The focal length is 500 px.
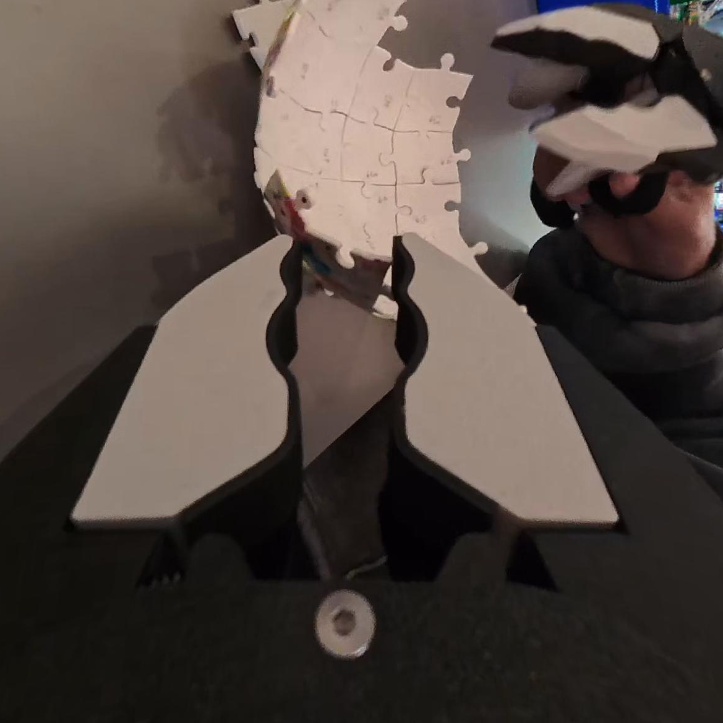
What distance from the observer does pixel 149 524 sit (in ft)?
0.215

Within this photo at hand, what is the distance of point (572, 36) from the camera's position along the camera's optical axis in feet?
0.679

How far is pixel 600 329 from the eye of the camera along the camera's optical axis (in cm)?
34.9

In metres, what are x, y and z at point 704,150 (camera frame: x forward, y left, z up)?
(0.210, -0.151, 0.094)

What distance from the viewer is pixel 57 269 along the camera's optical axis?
0.411ft

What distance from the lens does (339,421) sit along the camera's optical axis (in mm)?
225

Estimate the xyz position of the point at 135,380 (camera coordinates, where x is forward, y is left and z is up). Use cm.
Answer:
(8.3, 3.7, -0.2)

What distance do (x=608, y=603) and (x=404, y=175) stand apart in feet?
0.582

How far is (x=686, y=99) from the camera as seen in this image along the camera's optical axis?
0.230 m

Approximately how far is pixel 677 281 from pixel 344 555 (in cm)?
25.9

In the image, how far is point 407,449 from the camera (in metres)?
0.074

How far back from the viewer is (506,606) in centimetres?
5.5

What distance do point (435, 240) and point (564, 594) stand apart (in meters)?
0.166

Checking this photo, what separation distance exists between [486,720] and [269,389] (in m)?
0.049

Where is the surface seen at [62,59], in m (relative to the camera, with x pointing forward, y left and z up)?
(0.119, 0.080, 0.080)

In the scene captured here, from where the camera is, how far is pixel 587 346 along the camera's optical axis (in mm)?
362
